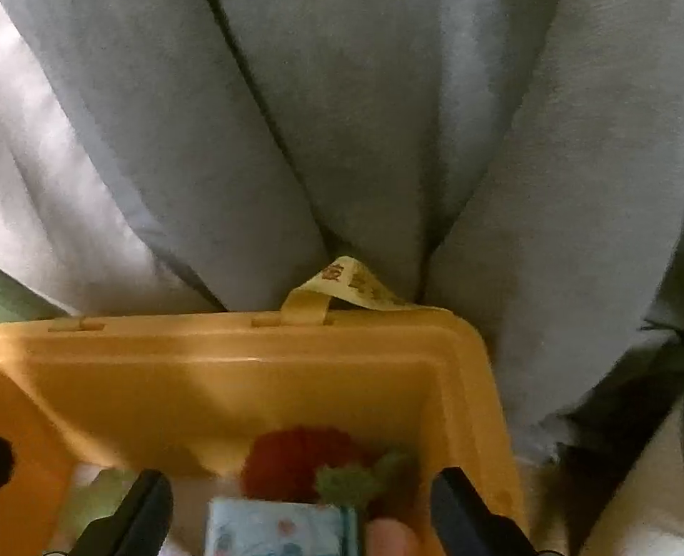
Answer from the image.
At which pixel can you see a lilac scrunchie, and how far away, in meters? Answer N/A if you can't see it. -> N/A
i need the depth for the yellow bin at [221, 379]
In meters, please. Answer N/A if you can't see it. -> 0.209m or so.
